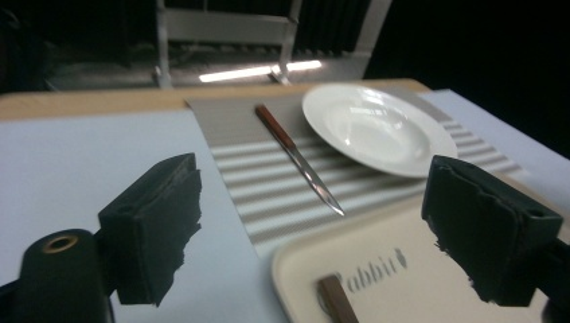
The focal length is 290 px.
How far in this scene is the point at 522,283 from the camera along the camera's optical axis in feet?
0.219

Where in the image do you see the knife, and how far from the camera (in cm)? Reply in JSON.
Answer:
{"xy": [296, 156], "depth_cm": 35.1}

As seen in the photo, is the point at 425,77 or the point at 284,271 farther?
the point at 425,77

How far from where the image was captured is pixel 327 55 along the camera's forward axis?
2.592 metres

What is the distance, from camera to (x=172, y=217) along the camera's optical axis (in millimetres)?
76

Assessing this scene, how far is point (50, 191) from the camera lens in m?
0.251

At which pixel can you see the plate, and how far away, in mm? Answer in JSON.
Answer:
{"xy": [373, 127], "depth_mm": 439}

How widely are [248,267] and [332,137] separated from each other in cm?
18.6

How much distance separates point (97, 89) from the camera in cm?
149.5

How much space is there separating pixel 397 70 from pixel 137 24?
4.942 feet

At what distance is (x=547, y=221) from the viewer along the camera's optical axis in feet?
0.200

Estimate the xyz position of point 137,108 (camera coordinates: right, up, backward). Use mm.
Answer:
(-199, 72, -392)

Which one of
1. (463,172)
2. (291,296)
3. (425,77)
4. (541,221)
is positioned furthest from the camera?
(425,77)

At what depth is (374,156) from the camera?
0.381 metres

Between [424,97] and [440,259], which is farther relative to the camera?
[424,97]

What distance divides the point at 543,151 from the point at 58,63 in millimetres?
2086

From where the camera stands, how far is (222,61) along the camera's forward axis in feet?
6.731

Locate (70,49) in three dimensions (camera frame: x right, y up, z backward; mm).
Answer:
(-1163, 611, -1569)

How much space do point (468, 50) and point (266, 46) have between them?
161.0 centimetres
